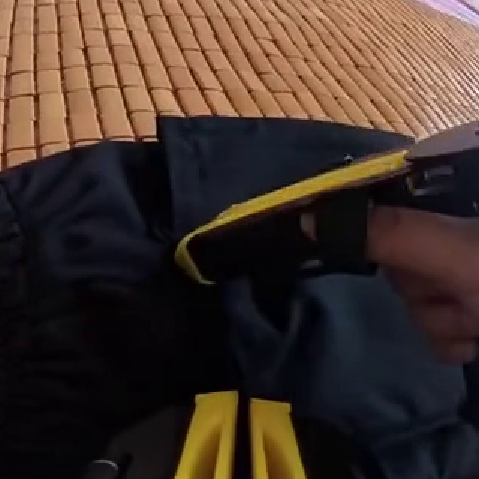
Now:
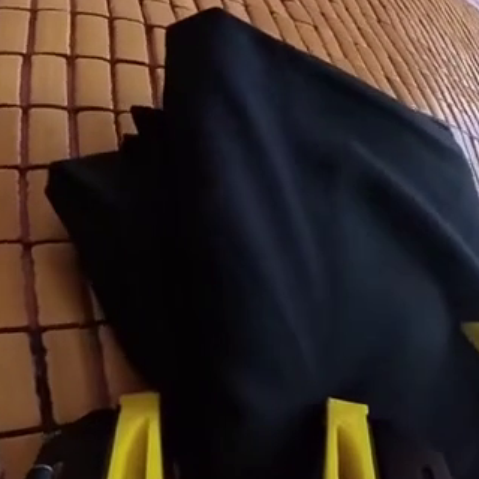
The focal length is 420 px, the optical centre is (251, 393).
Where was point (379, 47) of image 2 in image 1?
[360, 93]
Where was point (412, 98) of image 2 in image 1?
[399, 134]
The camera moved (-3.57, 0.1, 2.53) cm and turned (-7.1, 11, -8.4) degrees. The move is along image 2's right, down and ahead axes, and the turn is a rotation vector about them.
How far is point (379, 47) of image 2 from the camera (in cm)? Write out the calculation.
Match in image 1: (360, 93)
Lens distortion: too large to triangulate
Depth ≈ 33.9 cm
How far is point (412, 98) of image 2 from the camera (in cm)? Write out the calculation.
Match in image 1: (399, 134)
Lens distortion: too large to triangulate
Depth ≈ 33.8 cm
